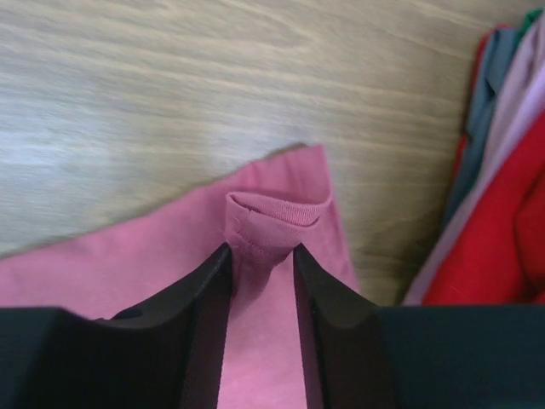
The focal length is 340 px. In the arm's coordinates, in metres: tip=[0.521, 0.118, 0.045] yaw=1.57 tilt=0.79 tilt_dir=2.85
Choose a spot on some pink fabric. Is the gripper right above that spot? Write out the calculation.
Pink fabric: at (275, 204)
Going straight down, the gripper lands at: (256, 245)
Gap right in the image ≈ 0.009 m
Gap up in the image ≈ 0.019 m
Image right, in the arm's axes = (cos(yaw), sin(yaw)) = (cos(1.57), sin(1.57)) = (0.001, 1.000)
Image up, in the arm's axes = (-sin(yaw), cos(yaw)) = (-1.000, 0.001)
Move = gap right * image right + gap up * image up = 0.009 * (0.001, 1.000) + 0.019 * (-1.000, 0.001) = (-0.019, 0.009) m
Goal = tip + move = (0.521, 0.118) + (-0.019, 0.009) = (0.502, 0.127) m
Distance to move = sqrt((-0.019)^2 + 0.009^2) = 0.021 m
Lined up (within 0.02 m)? 0.021 >= 0.02, so no
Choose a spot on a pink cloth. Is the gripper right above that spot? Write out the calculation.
Pink cloth: at (521, 100)
Going straight down, the gripper lands at: (256, 245)
Gap right in the image ≈ 0.119 m
Gap up in the image ≈ 0.066 m
Image right, in the arm's axes = (cos(yaw), sin(yaw)) = (cos(1.57), sin(1.57)) = (0.001, 1.000)
Image up, in the arm's axes = (-sin(yaw), cos(yaw)) = (-1.000, 0.001)
Move = gap right * image right + gap up * image up = 0.119 * (0.001, 1.000) + 0.066 * (-1.000, 0.001) = (-0.066, 0.119) m
Goal = tip + move = (0.521, 0.118) + (-0.066, 0.119) = (0.455, 0.237) m
Distance to move = sqrt((-0.066)^2 + 0.119^2) = 0.136 m
Lined up (within 0.02 m)? 0.136 >= 0.02, so no
